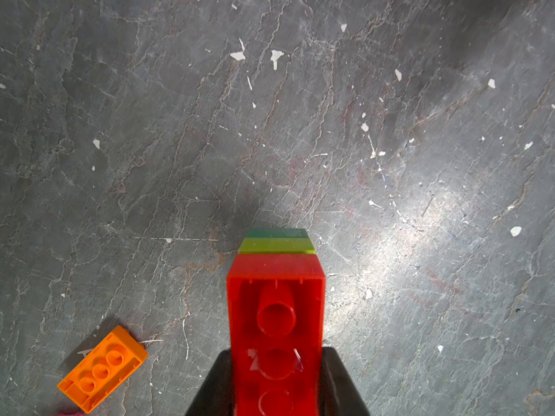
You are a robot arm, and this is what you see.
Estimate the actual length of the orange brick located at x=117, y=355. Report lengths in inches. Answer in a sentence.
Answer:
Based on the photo, the length of the orange brick located at x=117, y=355 is estimated at 2.7 inches.
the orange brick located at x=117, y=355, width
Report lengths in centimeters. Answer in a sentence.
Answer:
To fit around the orange brick located at x=117, y=355, the fingers should spread 3.1 centimeters.
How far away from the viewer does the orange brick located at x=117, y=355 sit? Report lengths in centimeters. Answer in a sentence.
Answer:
The camera sees the orange brick located at x=117, y=355 at a depth of 19.7 centimeters.
